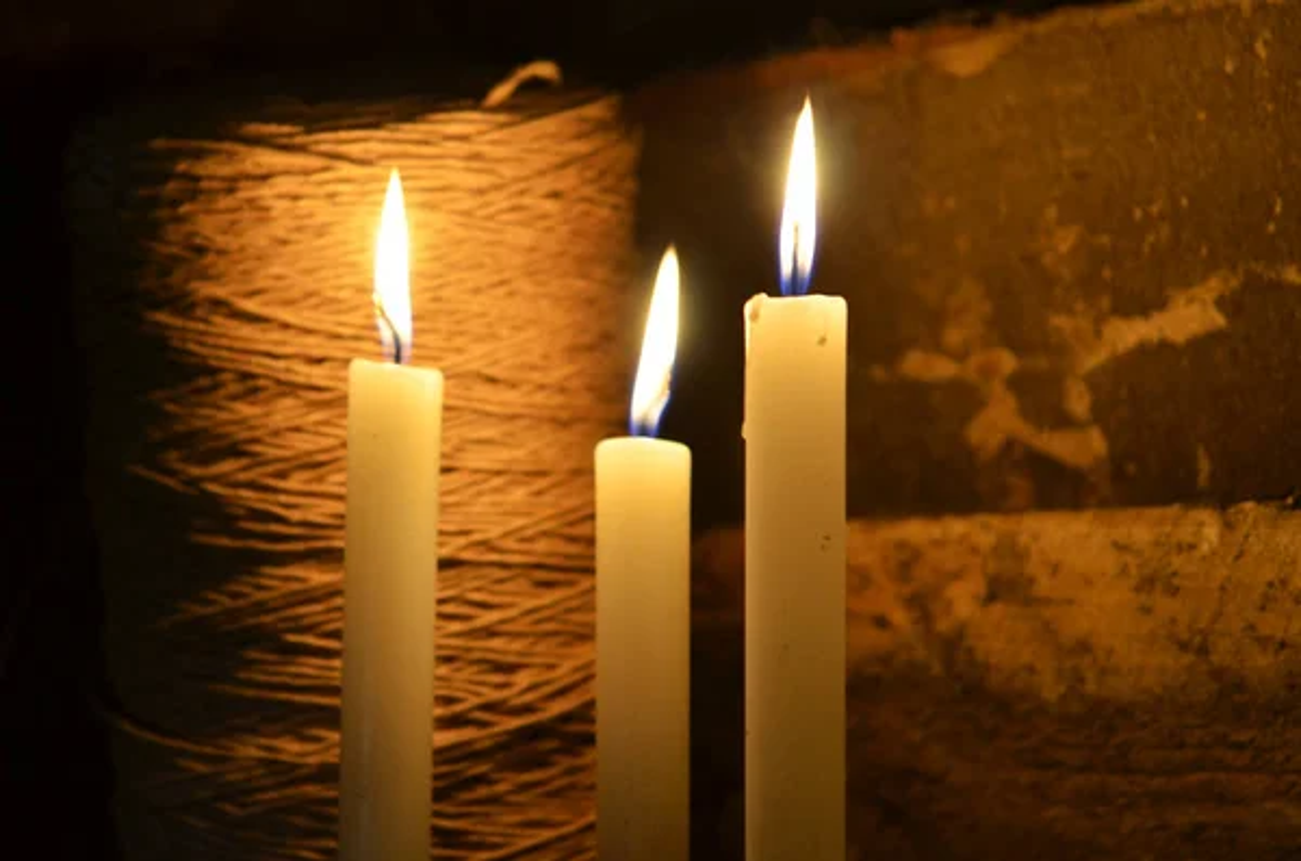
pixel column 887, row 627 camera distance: 501 mm.
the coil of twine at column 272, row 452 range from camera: 498 mm.
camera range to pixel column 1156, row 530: 474 mm.
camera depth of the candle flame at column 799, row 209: 402 mm.
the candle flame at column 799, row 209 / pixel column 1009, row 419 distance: 120 mm.
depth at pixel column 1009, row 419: 494 mm.
